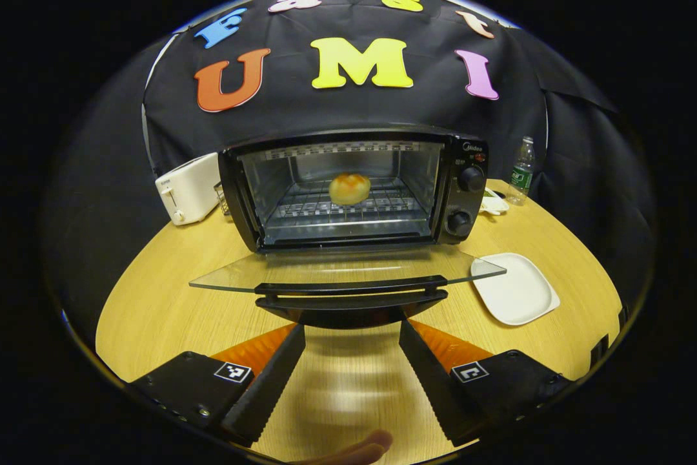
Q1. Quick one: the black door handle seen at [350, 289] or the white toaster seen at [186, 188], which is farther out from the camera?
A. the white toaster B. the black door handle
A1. A

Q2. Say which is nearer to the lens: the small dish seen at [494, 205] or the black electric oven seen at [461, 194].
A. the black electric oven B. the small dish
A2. A

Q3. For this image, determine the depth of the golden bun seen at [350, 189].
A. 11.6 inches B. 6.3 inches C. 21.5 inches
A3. A

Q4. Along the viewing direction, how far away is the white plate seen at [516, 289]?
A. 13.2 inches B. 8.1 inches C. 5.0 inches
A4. B

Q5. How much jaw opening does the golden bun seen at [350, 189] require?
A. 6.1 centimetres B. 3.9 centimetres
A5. A

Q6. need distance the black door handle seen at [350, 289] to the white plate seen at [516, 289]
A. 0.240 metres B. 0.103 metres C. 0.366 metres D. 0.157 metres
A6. A

